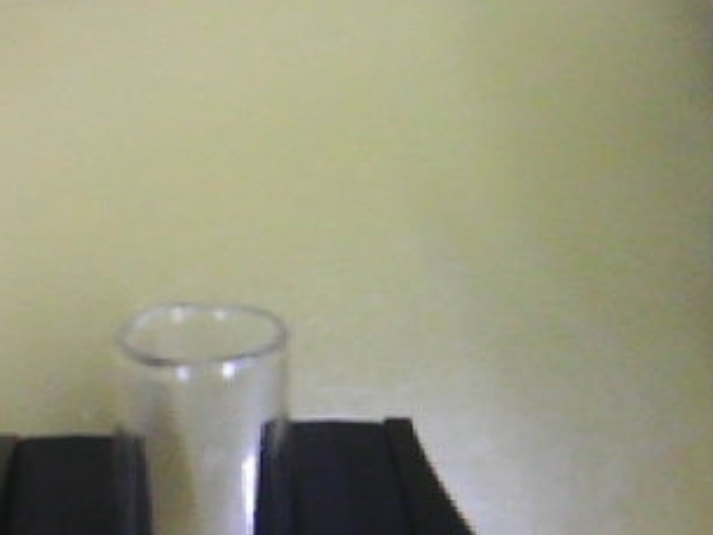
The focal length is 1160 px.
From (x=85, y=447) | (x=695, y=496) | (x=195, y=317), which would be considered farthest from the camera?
(x=695, y=496)

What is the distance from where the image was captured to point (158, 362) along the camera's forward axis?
0.178 m

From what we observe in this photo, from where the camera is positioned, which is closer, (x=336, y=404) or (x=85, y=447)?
(x=85, y=447)

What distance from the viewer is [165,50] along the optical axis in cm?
18.3

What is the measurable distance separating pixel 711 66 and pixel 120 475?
150mm

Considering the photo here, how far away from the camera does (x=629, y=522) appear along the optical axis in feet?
0.636

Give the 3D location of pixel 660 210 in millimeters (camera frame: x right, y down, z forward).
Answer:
(51, -10, 206)

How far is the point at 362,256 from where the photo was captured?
18.7 centimetres

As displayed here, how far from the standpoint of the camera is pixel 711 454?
0.204 m

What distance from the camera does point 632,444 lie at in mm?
197

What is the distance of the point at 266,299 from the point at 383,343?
20mm

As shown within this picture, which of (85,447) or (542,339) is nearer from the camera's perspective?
(85,447)

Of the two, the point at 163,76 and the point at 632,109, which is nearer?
the point at 163,76

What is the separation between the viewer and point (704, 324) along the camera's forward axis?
20.5 cm

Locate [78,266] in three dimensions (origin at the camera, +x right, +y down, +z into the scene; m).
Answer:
(-0.042, 0.000, 0.174)

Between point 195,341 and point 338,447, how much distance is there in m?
0.080

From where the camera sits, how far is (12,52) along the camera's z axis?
17.6 centimetres

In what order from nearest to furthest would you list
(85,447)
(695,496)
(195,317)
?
(85,447), (195,317), (695,496)

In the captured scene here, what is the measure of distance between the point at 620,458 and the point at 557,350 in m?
0.020

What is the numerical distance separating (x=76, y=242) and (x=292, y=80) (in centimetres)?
4.4

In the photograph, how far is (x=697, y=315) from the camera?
0.205 metres

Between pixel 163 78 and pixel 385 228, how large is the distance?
1.70 inches

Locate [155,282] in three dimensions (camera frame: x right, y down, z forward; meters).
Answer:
(-0.031, 0.002, 0.176)
